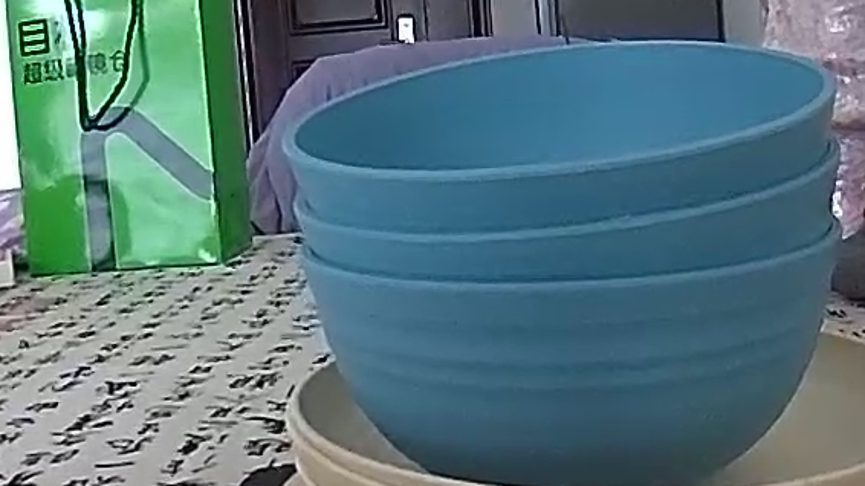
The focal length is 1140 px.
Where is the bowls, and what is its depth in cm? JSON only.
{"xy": [566, 278], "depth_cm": 23.5}
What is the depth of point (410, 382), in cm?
26.9
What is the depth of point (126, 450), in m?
0.46
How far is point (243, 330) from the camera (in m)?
0.64
